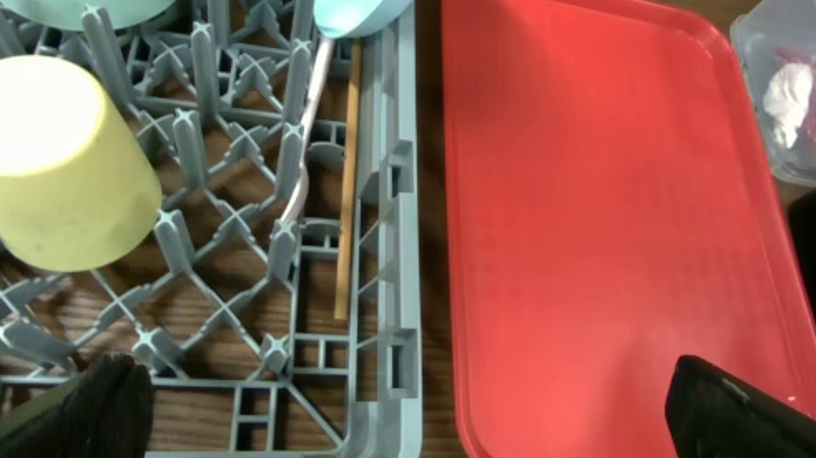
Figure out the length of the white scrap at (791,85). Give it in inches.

2.9 inches

